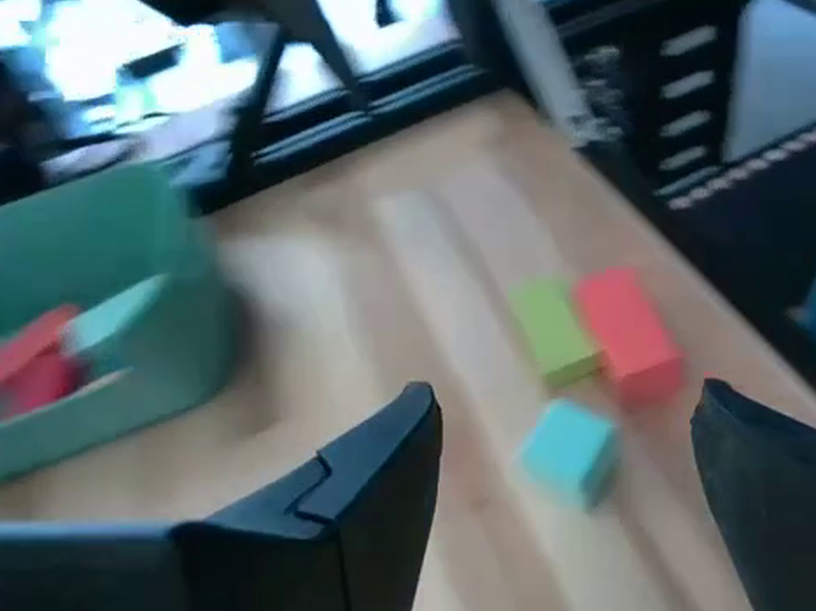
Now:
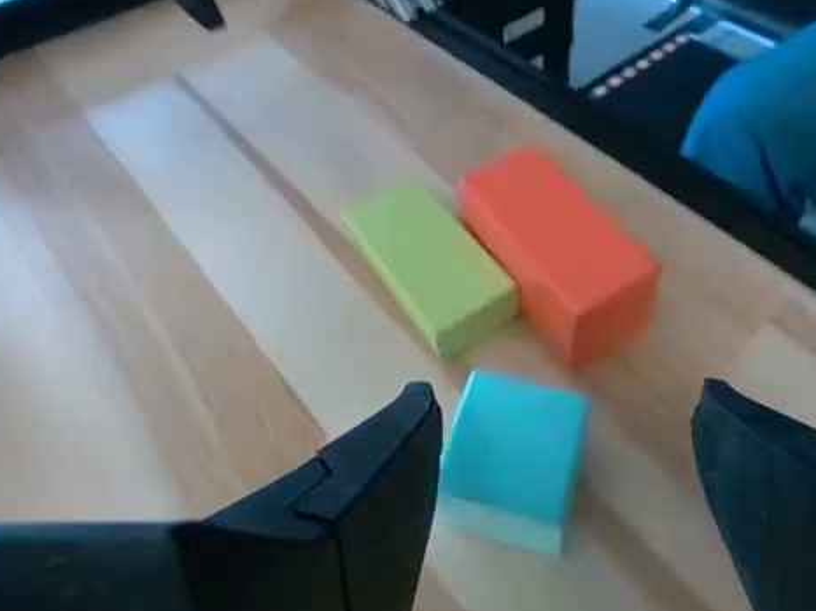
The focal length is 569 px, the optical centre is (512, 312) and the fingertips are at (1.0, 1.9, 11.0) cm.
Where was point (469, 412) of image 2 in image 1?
[545, 422]
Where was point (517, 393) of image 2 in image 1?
[575, 417]
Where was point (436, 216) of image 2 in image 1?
[559, 302]
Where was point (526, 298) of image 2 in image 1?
[602, 361]
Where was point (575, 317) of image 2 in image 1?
[622, 377]
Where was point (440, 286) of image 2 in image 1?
[552, 346]
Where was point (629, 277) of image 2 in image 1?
[660, 360]
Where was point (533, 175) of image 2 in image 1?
[620, 288]
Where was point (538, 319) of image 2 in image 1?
[607, 374]
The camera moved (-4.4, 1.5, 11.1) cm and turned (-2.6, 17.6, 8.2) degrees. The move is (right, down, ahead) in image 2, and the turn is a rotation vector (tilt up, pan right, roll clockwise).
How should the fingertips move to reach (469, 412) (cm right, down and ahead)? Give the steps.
In image 1: (545, 422)
Lens distortion: small
Without the rotation = (545, 422) rotated by (2.6, -17.6, -8.2) degrees = (382, 405)
Shift in x = 382 - 469 = -87 px
Pixels from centre = 382 - 512 = -130 px
Depth = (focal length * move right - pixels from centre * move ahead) / shift = (569 * (-4.4) - (-130) * 11.1) / (-87) = (-2503.6 - (-1443)) / (-87) = -1060.6 / (-87) = 12.2 cm
Right of the camera = (x - centre x) * depth / focal length = (469 - 512) * 12.2 / 569 = -0.9 cm
Down from the camera = (y - centre y) * depth / focal length = (412 - 312) * 12.2 / 569 = 2.1 cm
Offset = (right, down, depth) - fingertips = (-0.9, 2.1, 12.2) - (1.0, 1.9, 11.0) = (-1.9, 0.2, 1.2) cm
Is that point where the fingertips would close? maybe
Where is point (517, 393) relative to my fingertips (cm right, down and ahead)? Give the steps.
In image 1: (575, 417)
Lens distortion: small
Without the rotation = (575, 417) rotated by (2.6, -17.6, -8.2) degrees = (412, 394)
Shift in x = 412 - 517 = -105 px
Pixels from centre = 412 - 512 = -100 px
Depth = (focal length * move right - pixels from centre * move ahead) / shift = (569 * (-4.4) - (-100) * 11.1) / (-105) = (-2503.6 - (-1110)) / (-105) = -1393.6 / (-105) = 13.3 cm
Right of the camera = (x - centre x) * depth / focal length = (517 - 512) * 13.3 / 569 = 0.1 cm
Down from the camera = (y - centre y) * depth / focal length = (393 - 312) * 13.3 / 569 = 1.9 cm
Offset = (right, down, depth) - fingertips = (0.1, 1.9, 13.3) - (1.0, 1.9, 11.0) = (-0.9, 0.0, 2.3) cm
Is that point where the fingertips would close? no
